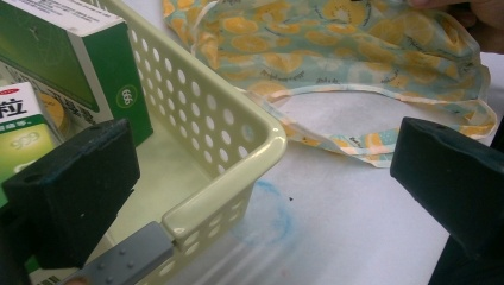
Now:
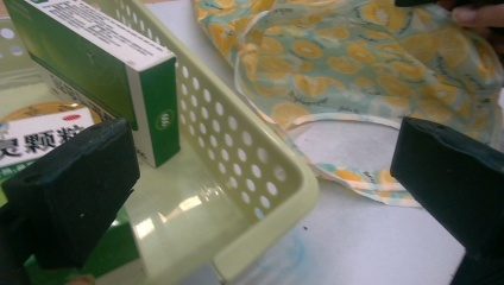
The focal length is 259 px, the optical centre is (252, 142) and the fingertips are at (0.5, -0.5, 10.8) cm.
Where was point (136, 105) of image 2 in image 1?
[90, 81]
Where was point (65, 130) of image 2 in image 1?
[0, 103]
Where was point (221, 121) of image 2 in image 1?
[186, 91]
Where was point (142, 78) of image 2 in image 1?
[87, 45]
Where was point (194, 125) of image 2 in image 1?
[163, 103]
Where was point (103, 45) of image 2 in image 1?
[42, 14]
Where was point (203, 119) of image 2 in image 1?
[170, 93]
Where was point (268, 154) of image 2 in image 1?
[233, 115]
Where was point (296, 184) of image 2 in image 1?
[262, 139]
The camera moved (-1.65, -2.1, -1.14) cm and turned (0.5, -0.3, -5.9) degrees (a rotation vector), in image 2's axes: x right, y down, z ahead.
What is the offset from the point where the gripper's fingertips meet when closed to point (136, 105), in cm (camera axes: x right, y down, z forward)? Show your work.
Same point in image 1: (90, 81)
Lens distortion: small
Corrected for the turn = (90, 81) rotated by (-0.5, 0.3, 5.9) degrees = (99, 67)
Shift in y = 67 - 105 = -38 px
Pixels from centre = 67 - 142 = -75 px
Depth = (focal length * move down - pixels from centre * move ahead) / shift = (259 * (-2.1) - (-75) * (-1.14)) / (-38) = (-543.9 - 85.5) / (-38) = -629.4 / (-38) = 16.6 cm
Right of the camera = (x - centre x) * depth / focal length = (136 - 252) * 16.6 / 259 = -7.4 cm
Down from the camera = (y - centre y) * depth / focal length = (105 - 142) * 16.6 / 259 = -2.4 cm
Offset = (right, down, depth) - fingertips = (-7.4, -2.4, 16.6) - (0.5, -0.5, 10.8) = (-7.9, -1.9, 5.8) cm
Would closing now pinch that exact spot? no
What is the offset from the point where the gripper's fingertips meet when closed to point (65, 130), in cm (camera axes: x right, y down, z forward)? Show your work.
Same point in image 1: (0, 103)
Lens distortion: small
Corrected for the turn = (0, 103) rotated by (-0.5, 0.3, 5.9) degrees = (8, 80)
Shift in x = 8 - 65 = -57 px
Pixels from centre = 8 - 252 = -244 px
Depth = (focal length * move right - pixels from centre * move ahead) / shift = (259 * (-1.65) - (-244) * (-1.14)) / (-57) = (-427.35 - 278.16) / (-57) = -705.51 / (-57) = 12.4 cm
Right of the camera = (x - centre x) * depth / focal length = (65 - 252) * 12.4 / 259 = -9.0 cm
Down from the camera = (y - centre y) * depth / focal length = (130 - 142) * 12.4 / 259 = -0.6 cm
Offset = (right, down, depth) - fingertips = (-9.0, -0.6, 12.4) - (0.5, -0.5, 10.8) = (-9.5, -0.1, 1.6) cm
Would closing now pinch that exact spot? no
